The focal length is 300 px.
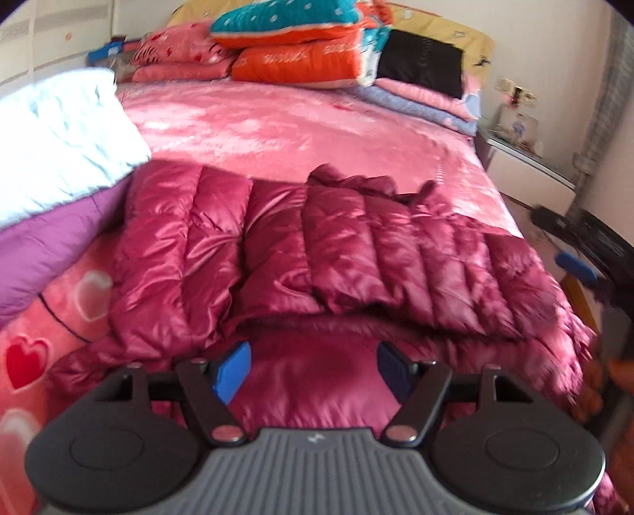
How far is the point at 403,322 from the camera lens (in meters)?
0.21

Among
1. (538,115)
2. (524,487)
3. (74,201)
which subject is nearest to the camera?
(524,487)

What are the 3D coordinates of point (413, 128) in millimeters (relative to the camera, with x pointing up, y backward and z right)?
(445, -781, 290)

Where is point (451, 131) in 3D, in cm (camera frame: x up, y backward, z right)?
(55.3, -94.7, 51.2)

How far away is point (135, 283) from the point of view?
16.2 cm

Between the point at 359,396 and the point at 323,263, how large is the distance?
0.09 metres

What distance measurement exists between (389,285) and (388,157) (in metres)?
0.40

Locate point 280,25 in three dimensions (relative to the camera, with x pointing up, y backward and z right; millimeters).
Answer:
(874, -753, -127)

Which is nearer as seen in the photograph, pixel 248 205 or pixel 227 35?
pixel 248 205

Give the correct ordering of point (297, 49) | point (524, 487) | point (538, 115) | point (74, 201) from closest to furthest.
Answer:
point (524, 487) → point (74, 201) → point (297, 49) → point (538, 115)

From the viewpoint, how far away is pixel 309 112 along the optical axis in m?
0.68

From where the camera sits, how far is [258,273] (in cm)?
19.4

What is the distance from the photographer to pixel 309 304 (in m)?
0.19

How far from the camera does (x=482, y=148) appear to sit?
3.459 feet

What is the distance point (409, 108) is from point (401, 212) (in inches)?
36.27

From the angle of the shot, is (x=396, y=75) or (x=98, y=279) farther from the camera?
(x=396, y=75)

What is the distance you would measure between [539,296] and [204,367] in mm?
269

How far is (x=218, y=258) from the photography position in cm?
20.1

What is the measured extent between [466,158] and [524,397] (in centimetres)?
78.7

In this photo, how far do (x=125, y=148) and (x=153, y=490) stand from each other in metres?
0.27

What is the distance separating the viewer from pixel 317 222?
232mm

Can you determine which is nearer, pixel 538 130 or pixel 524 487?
pixel 524 487

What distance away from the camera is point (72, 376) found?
12.5 cm
